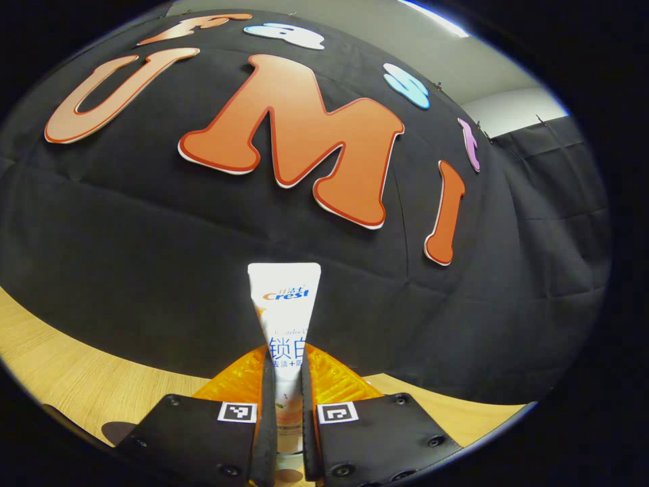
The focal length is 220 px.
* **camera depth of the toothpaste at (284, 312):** 115 millimeters
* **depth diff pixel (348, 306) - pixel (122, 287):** 210 millimeters
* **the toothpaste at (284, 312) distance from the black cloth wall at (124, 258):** 281 millimeters
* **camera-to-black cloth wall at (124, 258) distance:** 212 millimeters
